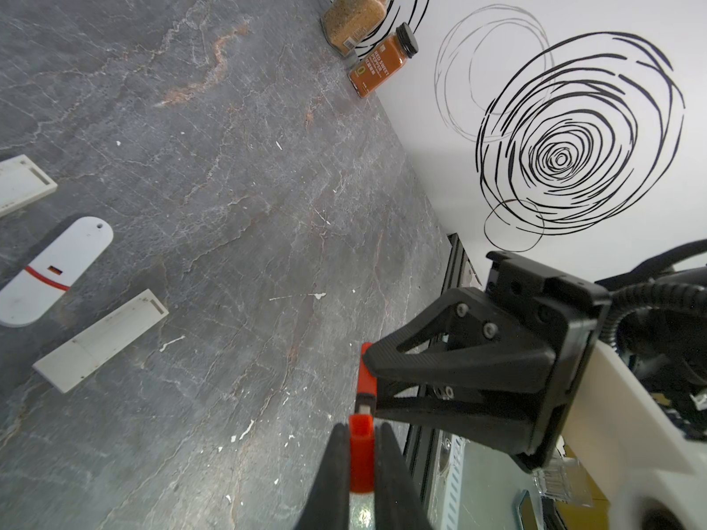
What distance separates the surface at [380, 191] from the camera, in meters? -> ~0.458 m
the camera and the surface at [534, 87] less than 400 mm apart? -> no
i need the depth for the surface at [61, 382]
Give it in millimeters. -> ~138 mm
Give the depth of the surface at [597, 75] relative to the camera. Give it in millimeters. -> ~481 mm
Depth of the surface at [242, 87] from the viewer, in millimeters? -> ~293 mm
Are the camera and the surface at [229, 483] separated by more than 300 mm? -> no
